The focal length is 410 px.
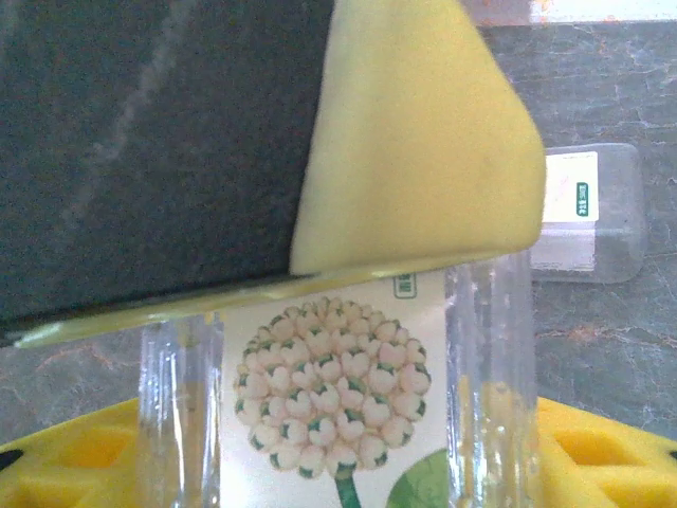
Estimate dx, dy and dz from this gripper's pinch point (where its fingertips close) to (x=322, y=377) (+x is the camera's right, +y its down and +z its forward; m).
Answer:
(-0.003, -0.017, -0.034)

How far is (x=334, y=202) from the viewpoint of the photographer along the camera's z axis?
1.63 inches

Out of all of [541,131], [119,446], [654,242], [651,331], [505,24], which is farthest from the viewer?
[505,24]

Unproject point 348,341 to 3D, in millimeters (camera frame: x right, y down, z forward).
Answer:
(1, 13, 60)

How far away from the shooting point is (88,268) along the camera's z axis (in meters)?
0.037

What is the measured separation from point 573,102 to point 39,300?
0.446 metres

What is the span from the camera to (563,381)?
0.248 m

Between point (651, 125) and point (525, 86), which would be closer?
point (651, 125)

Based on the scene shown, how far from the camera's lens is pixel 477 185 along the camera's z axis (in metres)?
0.053

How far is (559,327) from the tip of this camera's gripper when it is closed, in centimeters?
22.4

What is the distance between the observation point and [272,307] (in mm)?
62

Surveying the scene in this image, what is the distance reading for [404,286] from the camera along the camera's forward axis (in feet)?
0.201

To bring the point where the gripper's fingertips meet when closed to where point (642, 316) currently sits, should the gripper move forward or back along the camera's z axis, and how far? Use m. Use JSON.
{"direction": "forward", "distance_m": 0.159}

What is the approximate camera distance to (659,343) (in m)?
0.240

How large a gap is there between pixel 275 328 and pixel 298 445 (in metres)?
0.017

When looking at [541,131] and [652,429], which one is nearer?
[652,429]

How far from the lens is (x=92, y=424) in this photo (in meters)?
0.072

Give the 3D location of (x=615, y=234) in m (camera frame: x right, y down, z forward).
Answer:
(0.157, -0.009, 0.237)

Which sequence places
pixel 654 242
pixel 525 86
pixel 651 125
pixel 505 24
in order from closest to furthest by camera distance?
pixel 654 242 → pixel 651 125 → pixel 525 86 → pixel 505 24

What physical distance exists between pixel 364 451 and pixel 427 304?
2.3cm

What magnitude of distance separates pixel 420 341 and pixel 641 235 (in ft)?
0.871

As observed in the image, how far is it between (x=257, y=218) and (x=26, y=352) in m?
0.580

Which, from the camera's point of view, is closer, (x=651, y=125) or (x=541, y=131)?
(x=651, y=125)

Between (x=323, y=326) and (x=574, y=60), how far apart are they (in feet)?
1.554

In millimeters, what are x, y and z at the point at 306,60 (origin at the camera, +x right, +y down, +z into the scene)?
(-4, -19, 41)

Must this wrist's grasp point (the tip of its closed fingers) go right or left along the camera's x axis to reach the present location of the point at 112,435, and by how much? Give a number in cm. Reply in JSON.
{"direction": "left", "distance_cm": 4.0}

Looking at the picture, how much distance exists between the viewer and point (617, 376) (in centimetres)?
23.9
